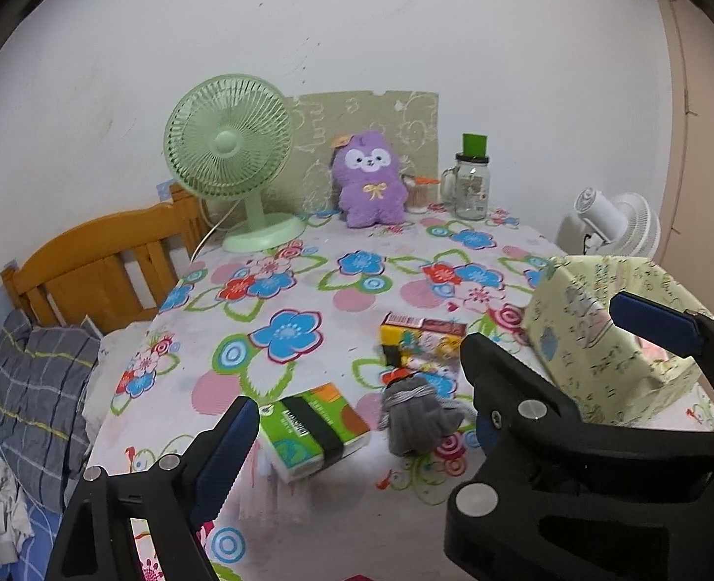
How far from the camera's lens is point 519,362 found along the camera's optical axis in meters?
0.08

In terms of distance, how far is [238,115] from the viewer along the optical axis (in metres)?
0.38

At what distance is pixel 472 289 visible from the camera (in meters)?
0.38

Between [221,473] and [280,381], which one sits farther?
[280,381]

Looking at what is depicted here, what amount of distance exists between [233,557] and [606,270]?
424 millimetres

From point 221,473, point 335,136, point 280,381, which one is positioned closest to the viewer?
point 221,473

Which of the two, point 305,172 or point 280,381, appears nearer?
point 280,381

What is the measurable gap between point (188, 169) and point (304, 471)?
0.46 m

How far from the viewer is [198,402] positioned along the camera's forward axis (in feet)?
0.82

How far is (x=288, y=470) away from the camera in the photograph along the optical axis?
0.520 feet

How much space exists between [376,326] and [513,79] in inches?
28.69

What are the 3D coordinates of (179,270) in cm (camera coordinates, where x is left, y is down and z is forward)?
(46.9, -6.1, 70.8)

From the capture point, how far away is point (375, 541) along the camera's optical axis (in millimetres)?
144

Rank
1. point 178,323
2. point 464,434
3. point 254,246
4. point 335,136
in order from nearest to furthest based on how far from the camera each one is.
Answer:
point 464,434 < point 178,323 < point 254,246 < point 335,136

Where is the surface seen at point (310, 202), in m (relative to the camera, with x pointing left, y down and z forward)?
(0.110, -0.207, 0.691)

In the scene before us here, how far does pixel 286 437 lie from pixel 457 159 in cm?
58.8

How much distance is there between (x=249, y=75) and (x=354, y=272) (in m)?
0.35

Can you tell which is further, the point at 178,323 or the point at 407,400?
the point at 178,323

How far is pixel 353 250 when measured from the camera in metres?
0.50

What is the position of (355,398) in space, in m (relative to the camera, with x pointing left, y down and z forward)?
(0.001, 0.092, 0.249)

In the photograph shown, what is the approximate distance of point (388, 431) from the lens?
20.4 cm

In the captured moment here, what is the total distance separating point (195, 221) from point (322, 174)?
311 millimetres

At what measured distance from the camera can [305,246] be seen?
533 millimetres
